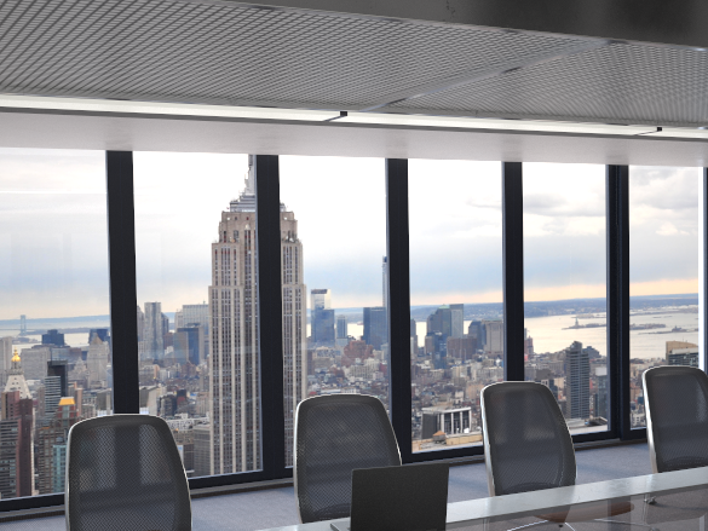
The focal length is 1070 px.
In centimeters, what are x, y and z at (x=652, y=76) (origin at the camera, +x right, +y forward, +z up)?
(92, 335, 58)

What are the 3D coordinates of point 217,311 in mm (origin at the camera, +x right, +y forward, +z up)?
(-1032, 8075, -348)

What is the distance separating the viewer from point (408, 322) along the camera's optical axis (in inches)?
348

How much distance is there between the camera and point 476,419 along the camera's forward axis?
9.16 meters

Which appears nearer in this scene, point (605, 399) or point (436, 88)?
point (436, 88)

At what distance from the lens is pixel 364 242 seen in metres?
8.66

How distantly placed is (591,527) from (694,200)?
686 cm

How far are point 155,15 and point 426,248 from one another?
6.66 m

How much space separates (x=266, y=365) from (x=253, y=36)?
580 centimetres

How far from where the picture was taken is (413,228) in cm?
887

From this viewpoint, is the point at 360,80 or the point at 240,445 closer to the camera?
the point at 360,80

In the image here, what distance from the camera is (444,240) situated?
9013mm

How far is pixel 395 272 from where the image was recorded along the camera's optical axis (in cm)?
877

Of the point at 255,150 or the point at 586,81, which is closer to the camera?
the point at 586,81

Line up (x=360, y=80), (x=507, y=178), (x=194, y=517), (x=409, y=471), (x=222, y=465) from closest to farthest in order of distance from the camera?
(x=360, y=80) < (x=409, y=471) < (x=194, y=517) < (x=222, y=465) < (x=507, y=178)

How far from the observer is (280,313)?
830 centimetres

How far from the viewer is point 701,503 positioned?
14.2ft

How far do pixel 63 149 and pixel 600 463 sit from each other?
499 cm

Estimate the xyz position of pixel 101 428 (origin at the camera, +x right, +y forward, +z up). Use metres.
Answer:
(-0.98, 4.13, -0.63)

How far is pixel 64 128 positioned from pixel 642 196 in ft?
18.7

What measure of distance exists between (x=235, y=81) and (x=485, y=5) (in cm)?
105

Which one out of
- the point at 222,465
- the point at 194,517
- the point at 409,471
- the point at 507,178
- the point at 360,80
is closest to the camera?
the point at 360,80

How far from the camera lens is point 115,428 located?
4.15 m
